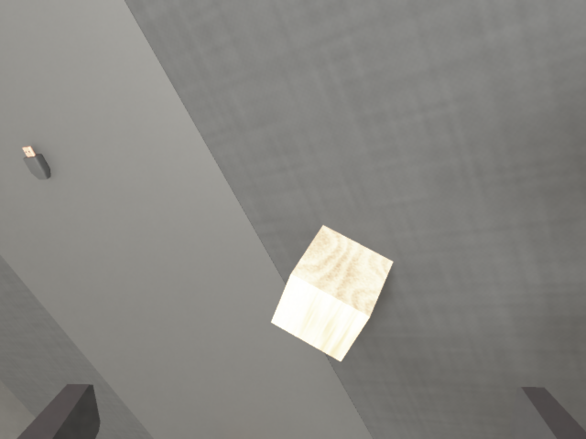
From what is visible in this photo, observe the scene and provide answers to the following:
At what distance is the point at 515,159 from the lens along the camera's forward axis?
192 millimetres

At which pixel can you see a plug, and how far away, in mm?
(37, 164), 319 mm

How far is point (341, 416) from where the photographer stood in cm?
34.9

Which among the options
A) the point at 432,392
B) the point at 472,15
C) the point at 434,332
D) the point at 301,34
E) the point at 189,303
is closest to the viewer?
the point at 472,15

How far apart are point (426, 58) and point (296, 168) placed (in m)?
0.083

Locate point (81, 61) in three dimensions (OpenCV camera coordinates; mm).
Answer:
(-115, -86, 260)

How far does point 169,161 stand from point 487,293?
0.604 feet

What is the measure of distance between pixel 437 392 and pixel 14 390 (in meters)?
0.601

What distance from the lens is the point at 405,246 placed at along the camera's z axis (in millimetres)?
239

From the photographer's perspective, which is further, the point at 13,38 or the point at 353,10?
the point at 13,38

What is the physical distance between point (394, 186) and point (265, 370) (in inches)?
7.81

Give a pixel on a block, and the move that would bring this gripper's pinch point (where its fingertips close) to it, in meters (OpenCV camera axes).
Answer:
(331, 293), offset (0.016, -0.006, 0.118)

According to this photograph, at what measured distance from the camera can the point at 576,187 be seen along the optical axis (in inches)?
7.40

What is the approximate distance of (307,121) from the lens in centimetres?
22.2

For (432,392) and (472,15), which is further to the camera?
(432,392)

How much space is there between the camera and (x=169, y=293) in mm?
352

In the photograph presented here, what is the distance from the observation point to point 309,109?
0.218 m

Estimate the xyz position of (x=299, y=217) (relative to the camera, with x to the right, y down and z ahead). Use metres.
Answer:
(0.004, -0.001, 0.257)

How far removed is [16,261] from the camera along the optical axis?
42.8 cm
